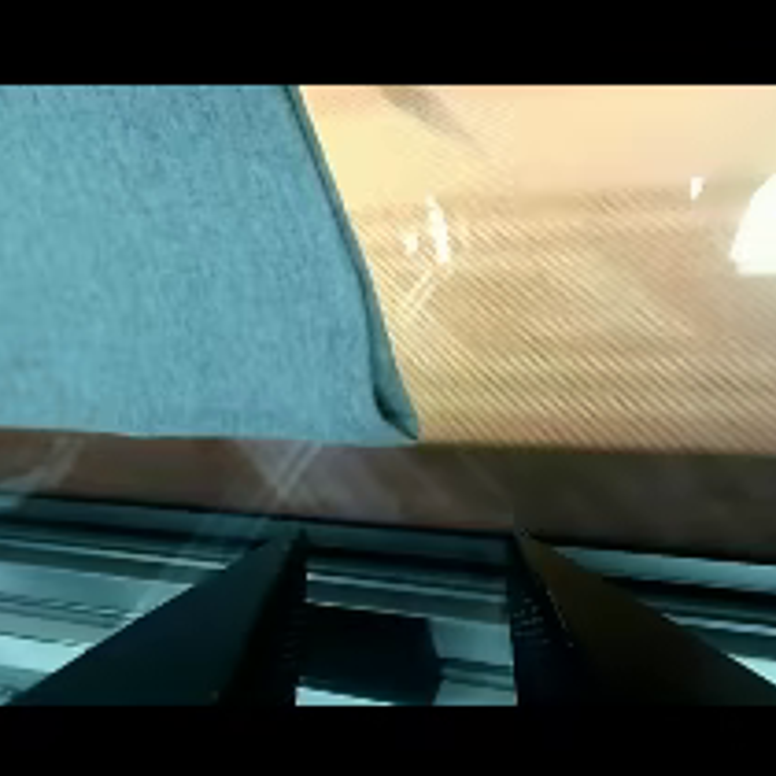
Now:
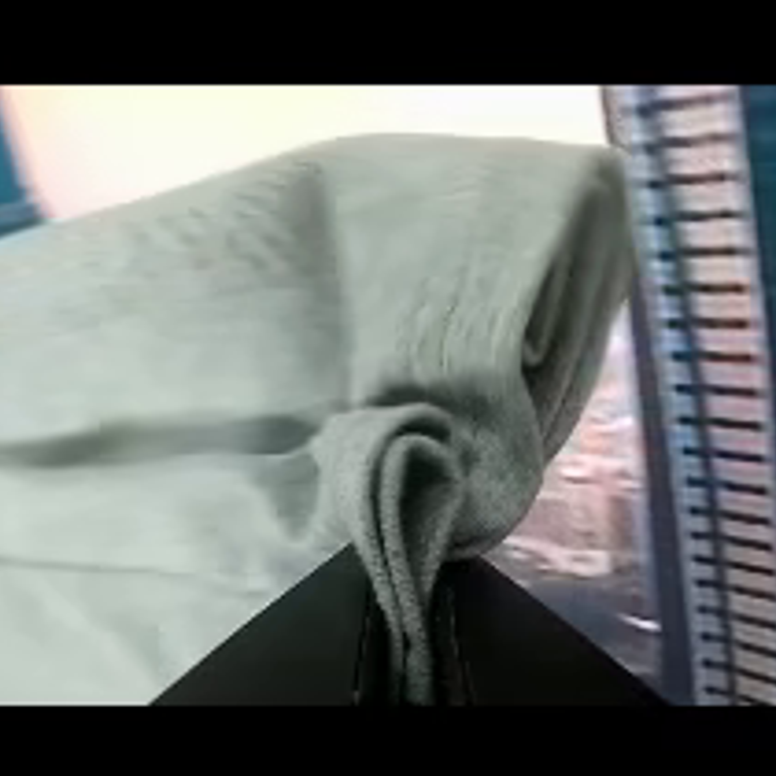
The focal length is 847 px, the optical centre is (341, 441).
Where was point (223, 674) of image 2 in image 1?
on the gripper
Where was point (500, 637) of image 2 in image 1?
on the gripper
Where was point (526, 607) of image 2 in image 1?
on the gripper
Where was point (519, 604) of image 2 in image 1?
on the gripper
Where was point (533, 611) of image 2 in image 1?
on the gripper
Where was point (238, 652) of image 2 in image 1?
on the gripper
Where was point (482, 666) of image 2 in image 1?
on the gripper
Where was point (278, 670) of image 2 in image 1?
on the gripper
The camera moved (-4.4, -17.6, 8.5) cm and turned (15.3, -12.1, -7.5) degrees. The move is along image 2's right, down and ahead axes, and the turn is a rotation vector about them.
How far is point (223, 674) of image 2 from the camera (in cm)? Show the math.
Match in image 1: it moves with the camera, so can't triangulate
Depth by eye ≈ 11.0 cm
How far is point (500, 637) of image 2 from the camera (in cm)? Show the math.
Match in image 1: it moves with the camera, so can't triangulate
Depth by eye ≈ 12.2 cm
